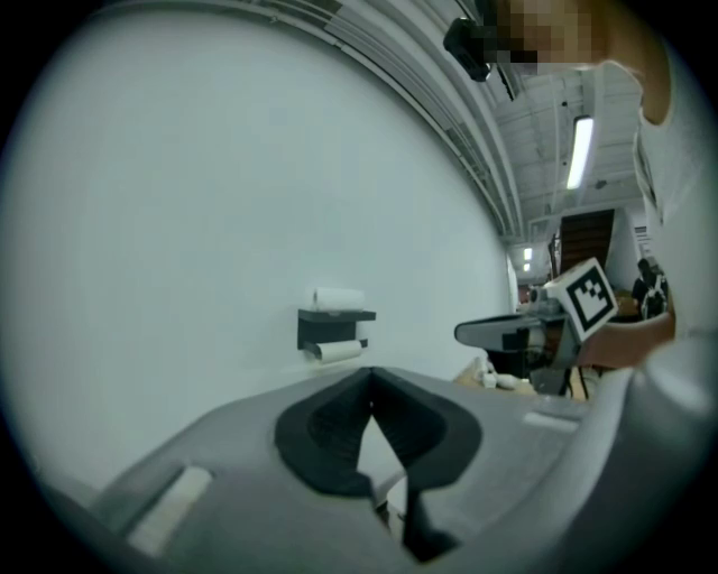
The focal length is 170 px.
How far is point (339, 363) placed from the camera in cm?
42.0

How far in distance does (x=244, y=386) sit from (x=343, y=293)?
28.6 cm

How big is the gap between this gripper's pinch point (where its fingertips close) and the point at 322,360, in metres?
0.23

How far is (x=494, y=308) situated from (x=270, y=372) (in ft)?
8.03

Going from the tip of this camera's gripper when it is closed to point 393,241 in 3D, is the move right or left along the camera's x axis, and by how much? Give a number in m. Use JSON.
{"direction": "right", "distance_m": 0.108}

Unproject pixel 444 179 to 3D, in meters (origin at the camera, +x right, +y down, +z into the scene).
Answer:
(0.620, -0.783, 1.070)

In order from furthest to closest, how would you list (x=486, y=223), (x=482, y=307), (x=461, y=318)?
1. (x=486, y=223)
2. (x=482, y=307)
3. (x=461, y=318)

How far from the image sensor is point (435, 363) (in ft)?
2.45

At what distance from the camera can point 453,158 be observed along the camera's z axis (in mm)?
1381

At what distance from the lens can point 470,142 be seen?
1.15m

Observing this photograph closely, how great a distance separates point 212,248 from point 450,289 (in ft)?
3.36

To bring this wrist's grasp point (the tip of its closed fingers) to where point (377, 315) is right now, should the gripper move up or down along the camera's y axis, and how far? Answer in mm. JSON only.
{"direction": "down", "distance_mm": 44}

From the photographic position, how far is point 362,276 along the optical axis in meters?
0.50

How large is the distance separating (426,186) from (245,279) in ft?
3.21

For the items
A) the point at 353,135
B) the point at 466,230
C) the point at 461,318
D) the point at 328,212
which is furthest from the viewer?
the point at 466,230

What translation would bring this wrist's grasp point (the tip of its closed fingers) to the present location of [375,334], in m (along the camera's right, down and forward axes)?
(0.034, 0.102, 0.400)

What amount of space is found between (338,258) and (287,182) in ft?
0.78

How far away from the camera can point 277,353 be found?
327 mm

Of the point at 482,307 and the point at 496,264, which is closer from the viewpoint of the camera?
the point at 482,307

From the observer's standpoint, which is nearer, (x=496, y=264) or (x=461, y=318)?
(x=461, y=318)

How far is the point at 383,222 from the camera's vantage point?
0.58 metres

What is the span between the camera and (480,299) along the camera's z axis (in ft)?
4.48

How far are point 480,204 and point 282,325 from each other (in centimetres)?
262.6

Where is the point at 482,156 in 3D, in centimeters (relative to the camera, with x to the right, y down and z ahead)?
(124.1, -131.6, 125.9)

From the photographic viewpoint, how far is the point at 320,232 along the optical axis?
41.8cm

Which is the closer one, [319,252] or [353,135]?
[319,252]

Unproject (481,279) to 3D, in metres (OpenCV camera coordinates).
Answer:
(1.154, -0.048, 1.428)
